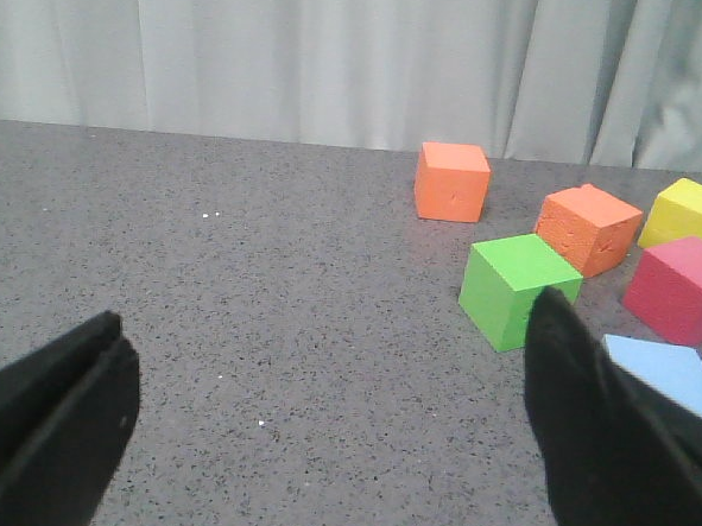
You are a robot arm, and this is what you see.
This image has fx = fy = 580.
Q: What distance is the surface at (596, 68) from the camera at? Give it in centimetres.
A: Roughly 65.9 cm
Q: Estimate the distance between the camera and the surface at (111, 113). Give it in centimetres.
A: Roughly 70.4 cm
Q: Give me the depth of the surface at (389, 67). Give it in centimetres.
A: Roughly 66.9 cm
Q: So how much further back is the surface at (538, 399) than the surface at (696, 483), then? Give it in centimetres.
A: Roughly 3.5 cm
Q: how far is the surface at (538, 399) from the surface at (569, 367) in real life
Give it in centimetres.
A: Roughly 1.2 cm
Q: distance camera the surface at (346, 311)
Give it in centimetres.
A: Roughly 47.4 cm
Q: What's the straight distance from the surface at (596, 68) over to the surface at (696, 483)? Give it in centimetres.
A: Roughly 68.6 cm
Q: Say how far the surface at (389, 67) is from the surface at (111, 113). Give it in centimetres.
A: Roughly 34.2 cm
